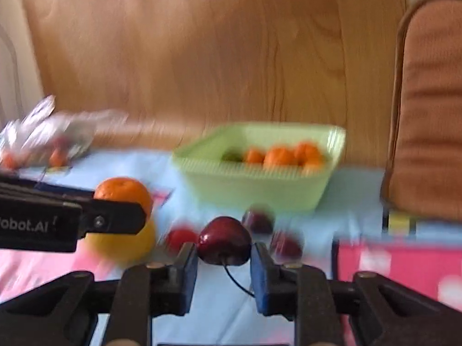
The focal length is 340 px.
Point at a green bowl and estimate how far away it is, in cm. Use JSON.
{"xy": [254, 188], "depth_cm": 31.2}
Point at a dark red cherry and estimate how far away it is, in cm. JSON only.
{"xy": [224, 242], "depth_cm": 14.0}
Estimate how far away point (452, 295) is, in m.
0.18
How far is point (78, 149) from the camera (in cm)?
56.2
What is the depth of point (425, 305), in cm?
6.5
